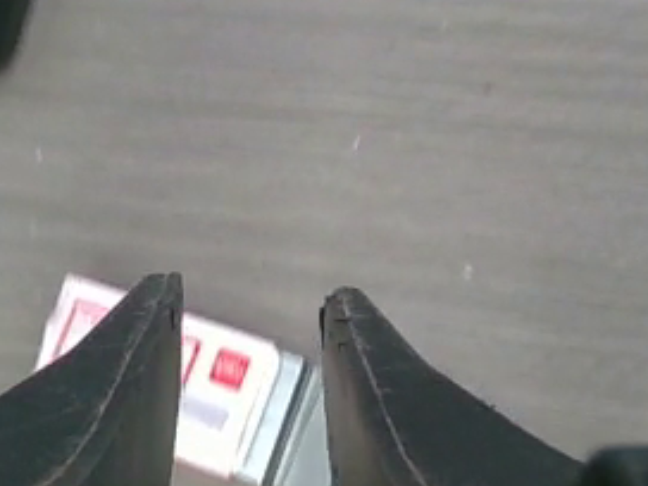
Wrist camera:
- Depth check: which is nearer the camera, pixel (x=522, y=41) or pixel (x=541, y=453)?
= pixel (x=541, y=453)
- Tell me the distance between the camera and pixel (x=503, y=187). I need it in mm. No need to be exact. Number only.
= 282
- In this picture, how far from the camera is pixel (x=556, y=5)? I need it in mm. No need to be exact. Number only.
= 298
- How far does the camera sit from pixel (x=344, y=379)? I need it in mm. No need to be exact. Number only.
= 112
- Estimate depth: pixel (x=401, y=103). I need it in mm. No need to be exact. Number only.
= 295
- What's the distance from my viewpoint to pixel (x=263, y=244)? I need it in mm. No need to be exact. Number only.
= 287
